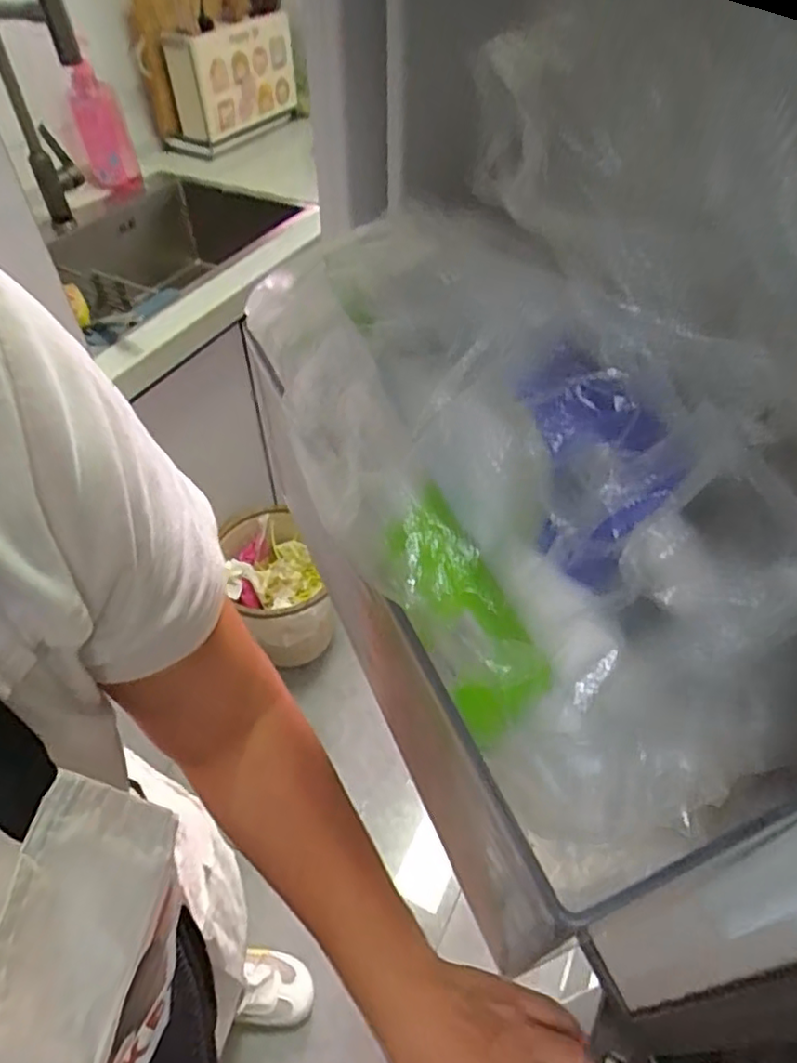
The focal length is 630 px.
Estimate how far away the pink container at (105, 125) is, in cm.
129.9
